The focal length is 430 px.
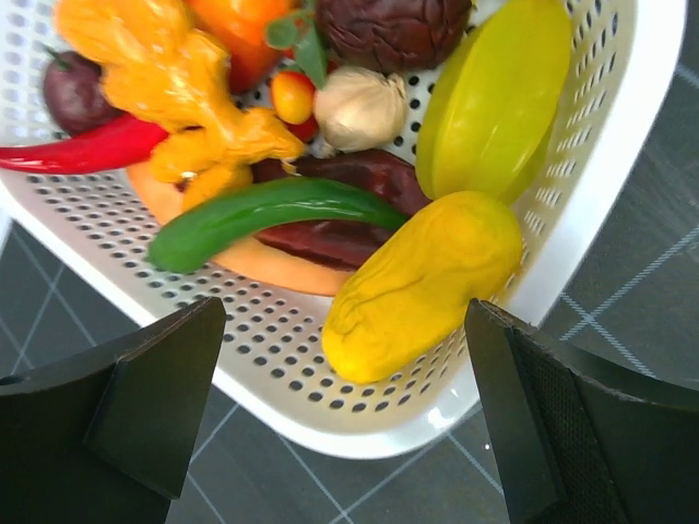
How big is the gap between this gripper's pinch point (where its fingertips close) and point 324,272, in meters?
0.088

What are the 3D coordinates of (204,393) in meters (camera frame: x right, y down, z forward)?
(-0.045, 0.041, 0.132)

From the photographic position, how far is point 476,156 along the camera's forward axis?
17.2cm

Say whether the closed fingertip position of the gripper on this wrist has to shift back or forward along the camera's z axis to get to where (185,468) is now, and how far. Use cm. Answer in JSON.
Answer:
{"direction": "back", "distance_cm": 3.1}

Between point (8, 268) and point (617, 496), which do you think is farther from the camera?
point (8, 268)

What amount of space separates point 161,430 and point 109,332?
324 mm

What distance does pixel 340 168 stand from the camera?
0.221m

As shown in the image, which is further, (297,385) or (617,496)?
(297,385)

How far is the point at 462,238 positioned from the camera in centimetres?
14.9

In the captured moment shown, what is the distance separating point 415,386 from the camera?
0.580 ft

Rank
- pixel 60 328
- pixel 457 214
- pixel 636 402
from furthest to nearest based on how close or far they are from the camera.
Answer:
pixel 60 328 > pixel 457 214 > pixel 636 402

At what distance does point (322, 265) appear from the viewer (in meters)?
0.236

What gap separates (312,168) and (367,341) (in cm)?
9.8

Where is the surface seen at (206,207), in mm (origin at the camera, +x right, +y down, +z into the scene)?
(-77, -28, 227)

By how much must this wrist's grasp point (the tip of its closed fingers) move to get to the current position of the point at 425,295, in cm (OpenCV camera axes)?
(3.1, -0.5, 1.1)

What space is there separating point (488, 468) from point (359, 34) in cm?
23.8

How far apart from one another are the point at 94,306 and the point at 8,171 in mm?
149

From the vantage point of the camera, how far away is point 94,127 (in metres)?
0.271

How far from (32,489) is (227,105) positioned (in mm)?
188

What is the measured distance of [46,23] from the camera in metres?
0.277

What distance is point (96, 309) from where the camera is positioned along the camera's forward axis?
1.254 ft

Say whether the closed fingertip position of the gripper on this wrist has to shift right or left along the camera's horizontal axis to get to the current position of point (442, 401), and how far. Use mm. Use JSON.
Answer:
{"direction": "right", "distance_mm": 36}

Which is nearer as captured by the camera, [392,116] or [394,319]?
[394,319]

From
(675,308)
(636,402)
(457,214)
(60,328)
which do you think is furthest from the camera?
(60,328)

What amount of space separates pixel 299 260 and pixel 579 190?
0.493 ft

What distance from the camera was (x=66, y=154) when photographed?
0.852 ft

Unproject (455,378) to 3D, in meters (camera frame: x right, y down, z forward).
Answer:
(0.038, 0.042, 0.154)
